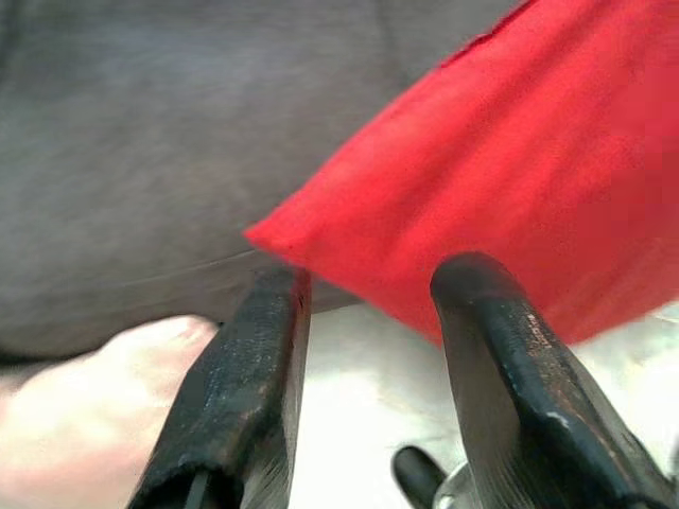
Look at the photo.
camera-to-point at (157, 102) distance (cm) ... 43.8
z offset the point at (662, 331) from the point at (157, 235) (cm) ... 30.6
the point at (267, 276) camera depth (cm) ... 8.3
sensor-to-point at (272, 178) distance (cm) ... 41.3
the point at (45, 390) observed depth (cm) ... 47.7
